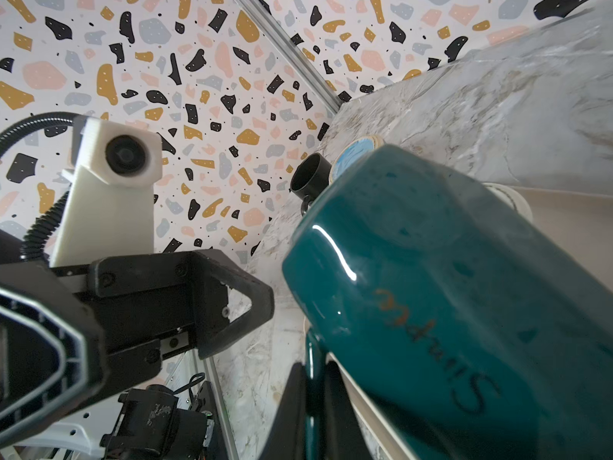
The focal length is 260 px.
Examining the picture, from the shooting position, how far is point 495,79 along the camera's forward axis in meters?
0.36

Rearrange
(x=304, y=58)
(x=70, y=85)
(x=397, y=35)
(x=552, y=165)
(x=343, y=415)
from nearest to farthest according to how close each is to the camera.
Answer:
(x=343, y=415) < (x=552, y=165) < (x=397, y=35) < (x=70, y=85) < (x=304, y=58)

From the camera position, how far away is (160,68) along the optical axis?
1.984 feet

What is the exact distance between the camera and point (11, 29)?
0.50 metres

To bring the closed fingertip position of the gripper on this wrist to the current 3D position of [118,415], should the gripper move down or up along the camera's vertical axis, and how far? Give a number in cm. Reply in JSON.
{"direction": "down", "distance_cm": 18.9}

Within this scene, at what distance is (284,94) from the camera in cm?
73.3

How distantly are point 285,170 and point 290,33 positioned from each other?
0.33m

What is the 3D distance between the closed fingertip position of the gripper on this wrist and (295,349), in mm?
330

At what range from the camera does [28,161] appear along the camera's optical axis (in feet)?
1.77

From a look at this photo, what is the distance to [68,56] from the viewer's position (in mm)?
539

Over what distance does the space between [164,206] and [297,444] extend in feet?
2.29

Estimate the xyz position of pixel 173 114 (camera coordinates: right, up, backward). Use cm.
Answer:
(-31.9, 26.0, -63.2)

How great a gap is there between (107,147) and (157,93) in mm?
583

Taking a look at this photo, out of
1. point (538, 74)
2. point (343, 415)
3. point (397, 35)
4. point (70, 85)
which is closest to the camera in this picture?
point (343, 415)

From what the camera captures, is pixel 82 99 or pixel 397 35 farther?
pixel 82 99

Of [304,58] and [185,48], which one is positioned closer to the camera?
[185,48]

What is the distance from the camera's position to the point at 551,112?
0.913 feet

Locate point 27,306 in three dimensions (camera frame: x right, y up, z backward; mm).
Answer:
(-97, -25, -93)

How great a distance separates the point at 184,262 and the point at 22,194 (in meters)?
0.62

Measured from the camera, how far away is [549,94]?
290mm

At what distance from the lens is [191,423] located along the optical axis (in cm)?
43.0

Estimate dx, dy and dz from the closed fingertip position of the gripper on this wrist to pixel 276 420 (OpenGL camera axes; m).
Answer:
(-0.012, 0.003, 0.027)

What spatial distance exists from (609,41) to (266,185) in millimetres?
665

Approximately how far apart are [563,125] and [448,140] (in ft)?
0.42

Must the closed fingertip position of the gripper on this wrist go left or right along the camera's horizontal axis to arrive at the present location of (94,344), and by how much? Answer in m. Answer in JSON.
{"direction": "left", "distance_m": 0.066}

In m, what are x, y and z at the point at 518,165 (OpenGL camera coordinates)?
(0.236, 0.067, -0.276)

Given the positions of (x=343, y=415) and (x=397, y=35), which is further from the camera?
(x=397, y=35)
